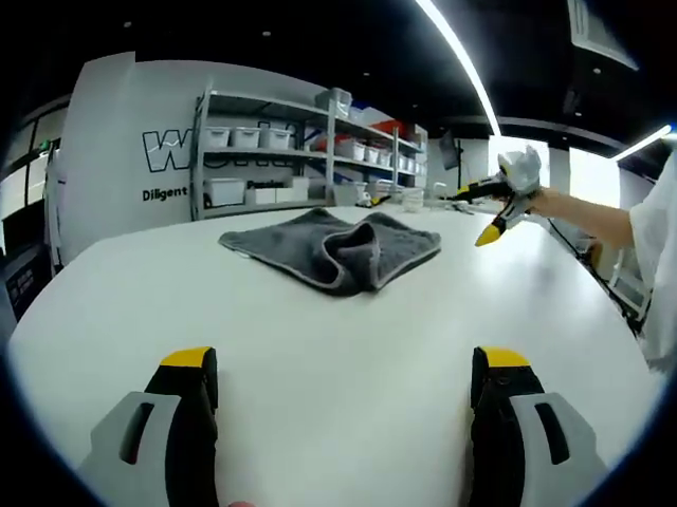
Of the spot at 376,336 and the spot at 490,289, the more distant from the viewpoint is the spot at 490,289.
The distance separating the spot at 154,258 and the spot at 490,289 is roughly 55 cm.
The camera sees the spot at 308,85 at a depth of 273 cm.
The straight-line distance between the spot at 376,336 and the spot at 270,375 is 8 cm.
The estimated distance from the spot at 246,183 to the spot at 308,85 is 188 cm.
